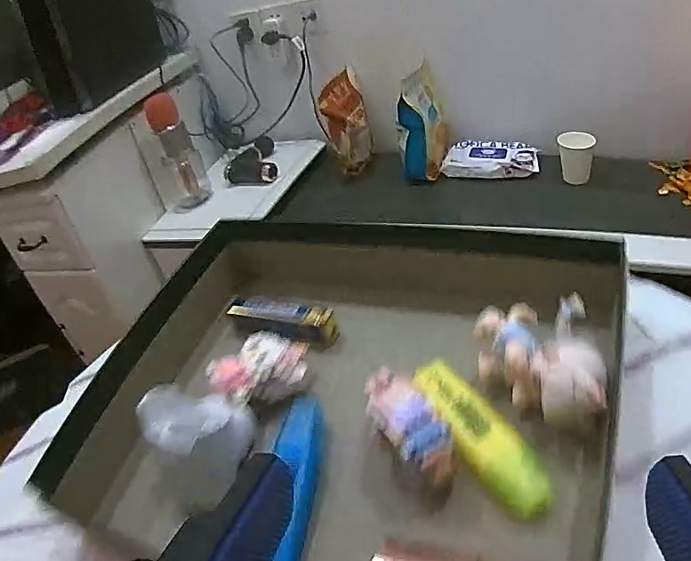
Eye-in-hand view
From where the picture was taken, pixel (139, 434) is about 0.330 m away.
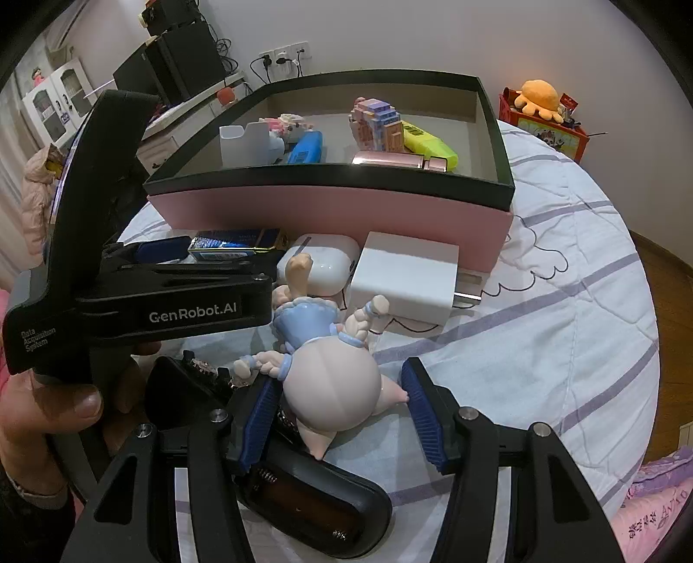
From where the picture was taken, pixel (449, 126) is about 0.226 m away.
